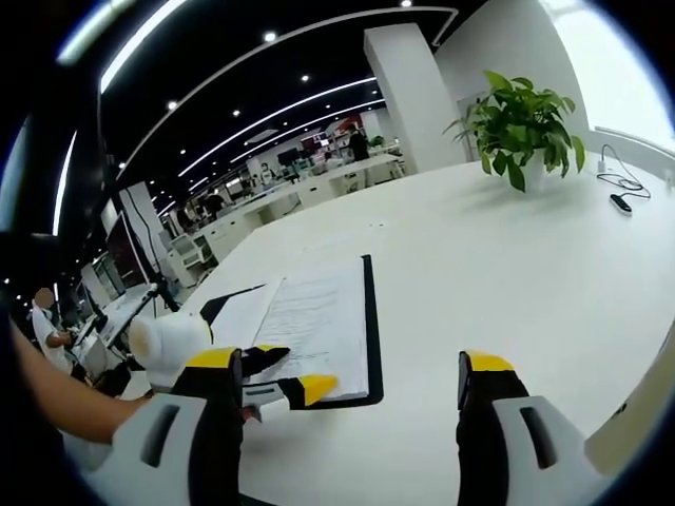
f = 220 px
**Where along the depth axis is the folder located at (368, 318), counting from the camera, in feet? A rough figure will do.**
about 1 ft

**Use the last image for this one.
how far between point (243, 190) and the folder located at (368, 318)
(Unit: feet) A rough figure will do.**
about 20 ft

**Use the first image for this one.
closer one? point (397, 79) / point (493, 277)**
point (493, 277)

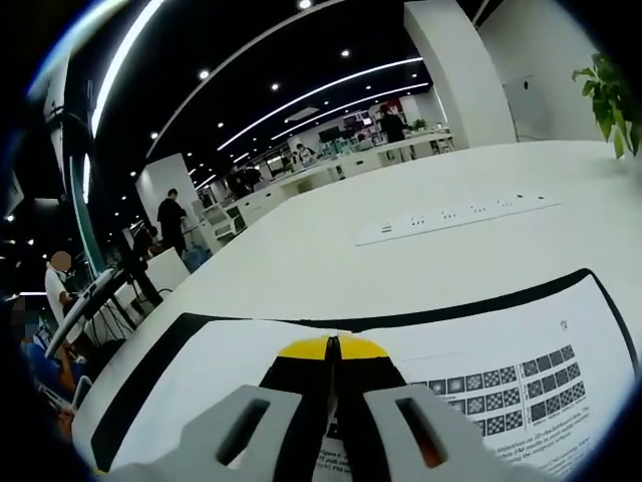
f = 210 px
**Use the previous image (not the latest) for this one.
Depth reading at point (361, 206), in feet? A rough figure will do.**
about 3 ft

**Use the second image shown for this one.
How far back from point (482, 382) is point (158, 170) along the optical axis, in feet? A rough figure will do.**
about 10 ft

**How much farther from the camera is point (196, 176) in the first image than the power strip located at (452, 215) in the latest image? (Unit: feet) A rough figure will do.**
15 ft

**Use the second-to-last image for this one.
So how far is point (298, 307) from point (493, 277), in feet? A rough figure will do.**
about 1 ft

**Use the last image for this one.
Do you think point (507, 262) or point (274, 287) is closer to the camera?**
point (507, 262)

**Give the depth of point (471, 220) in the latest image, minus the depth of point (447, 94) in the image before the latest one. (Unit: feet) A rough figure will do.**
-6 ft

